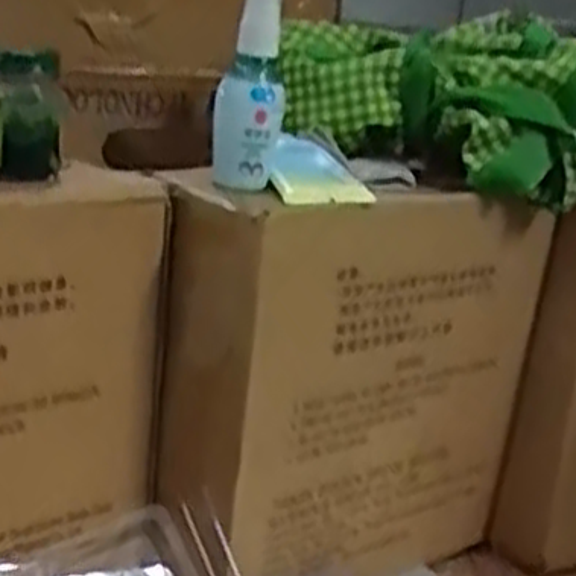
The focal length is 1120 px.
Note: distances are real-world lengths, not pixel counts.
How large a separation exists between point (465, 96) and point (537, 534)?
32.6 cm

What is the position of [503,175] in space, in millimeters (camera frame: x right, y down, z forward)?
(135, -70, 727)

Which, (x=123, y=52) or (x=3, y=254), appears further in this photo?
(x=123, y=52)

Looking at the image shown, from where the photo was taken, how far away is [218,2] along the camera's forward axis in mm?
875

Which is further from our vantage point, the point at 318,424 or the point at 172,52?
the point at 172,52

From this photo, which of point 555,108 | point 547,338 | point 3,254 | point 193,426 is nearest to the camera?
point 3,254

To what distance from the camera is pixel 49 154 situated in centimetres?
62.2

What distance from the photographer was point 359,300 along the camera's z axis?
0.676 metres

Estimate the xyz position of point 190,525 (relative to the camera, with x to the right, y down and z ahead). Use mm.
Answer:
(-58, 141, 654)

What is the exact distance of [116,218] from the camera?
618 mm

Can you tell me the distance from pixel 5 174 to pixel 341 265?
7.84 inches

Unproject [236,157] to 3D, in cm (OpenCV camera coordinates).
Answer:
(-3.0, -7.5, 65.0)

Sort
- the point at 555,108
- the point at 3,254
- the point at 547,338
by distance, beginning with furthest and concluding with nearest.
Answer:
the point at 547,338 → the point at 555,108 → the point at 3,254

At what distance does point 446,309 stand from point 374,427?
0.294 ft

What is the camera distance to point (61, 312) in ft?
1.983

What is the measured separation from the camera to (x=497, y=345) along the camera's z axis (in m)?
0.790

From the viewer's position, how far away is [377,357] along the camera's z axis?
0.703m

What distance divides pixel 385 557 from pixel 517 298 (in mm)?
202

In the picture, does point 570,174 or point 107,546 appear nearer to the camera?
point 107,546

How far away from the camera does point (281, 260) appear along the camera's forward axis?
0.622 metres

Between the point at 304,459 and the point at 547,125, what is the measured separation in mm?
260

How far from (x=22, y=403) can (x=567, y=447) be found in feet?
1.336

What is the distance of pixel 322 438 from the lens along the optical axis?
0.684 metres
